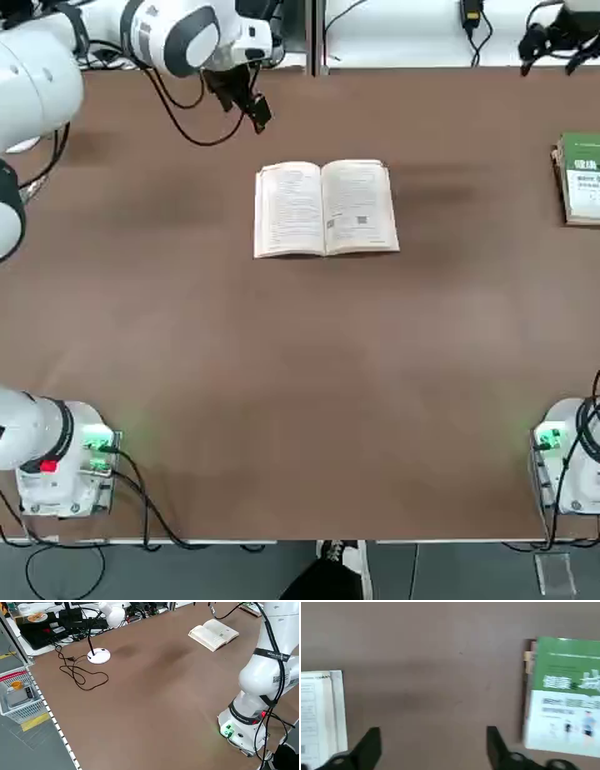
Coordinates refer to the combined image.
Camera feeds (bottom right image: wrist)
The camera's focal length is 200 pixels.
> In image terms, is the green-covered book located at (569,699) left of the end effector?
no
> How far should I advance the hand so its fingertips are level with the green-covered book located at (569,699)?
Approx. 25.9 centimeters.
